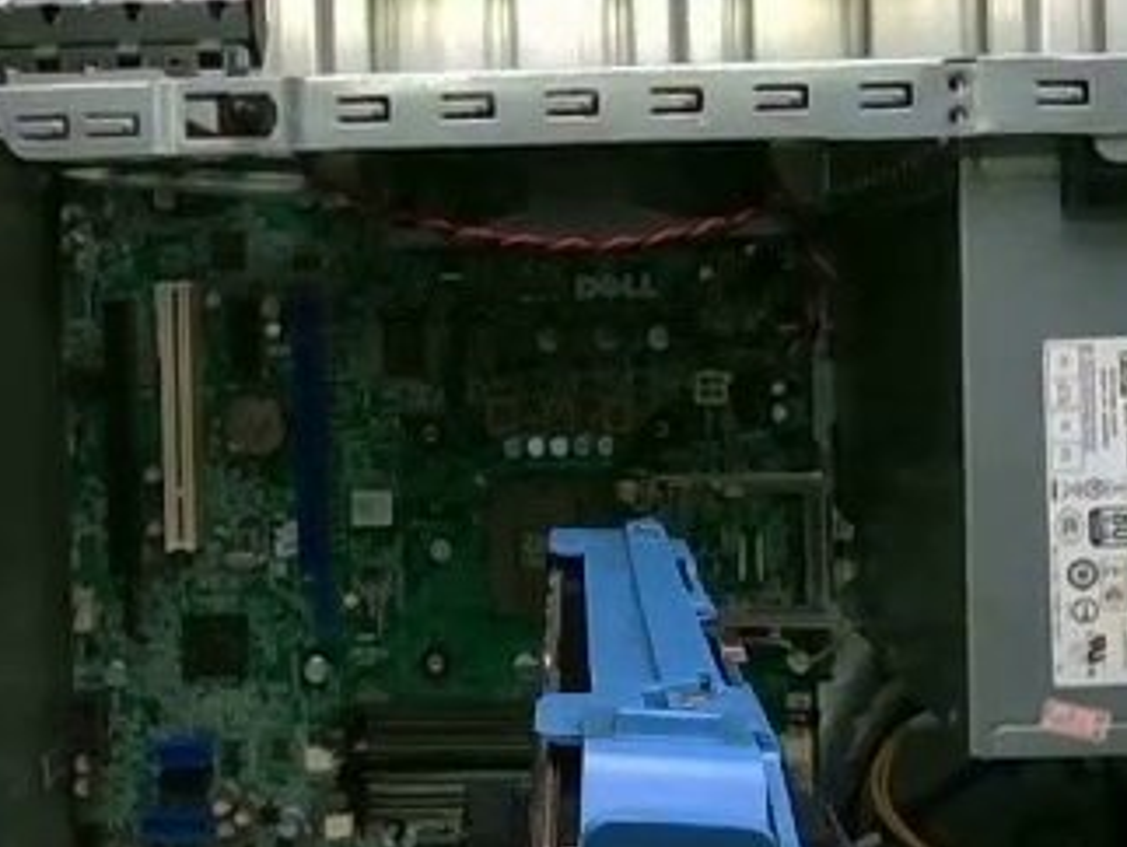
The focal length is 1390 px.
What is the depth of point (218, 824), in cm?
44.2
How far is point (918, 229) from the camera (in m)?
0.342
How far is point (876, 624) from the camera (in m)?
0.396
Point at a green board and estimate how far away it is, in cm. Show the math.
Pixel: (341, 421)
Edges: (76, 552), (832, 534)
Apparent size = √((832 - 76)² + (552 - 534)²) = 756 px
Real size ≈ 24.2 cm
Distance from the camera = focal length × real size / apparent size = 1390 × 24.2 / 756 = 44.5 cm
